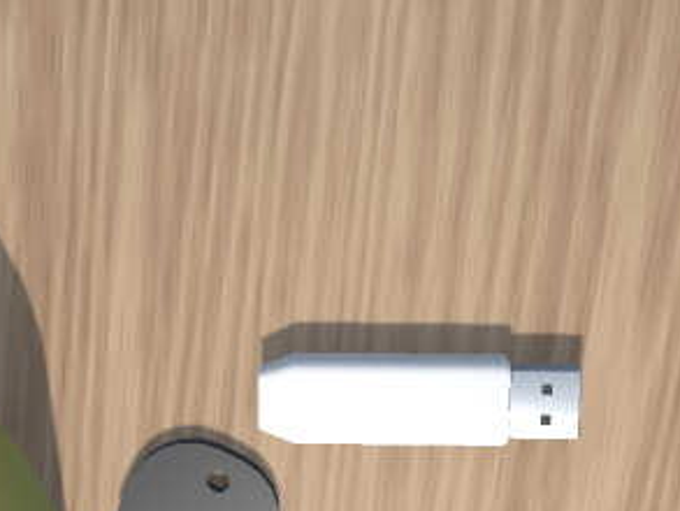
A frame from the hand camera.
Give the depth of the spot at pixel column 509, row 138 relative to the camera. I need it in cm. Reply in plain English. Answer: Close to 22.6 centimeters.
distance from camera to the spot at pixel column 391, row 147 in cm? Reply in plain English. Answer: It's roughly 22.7 centimeters from the lens.
Judging from the image, how far is the USB stick near column 416, row 398 from the spot at pixel column 87, row 258 in cm? Reply in plain English. Answer: The distance is about 6.0 centimeters.
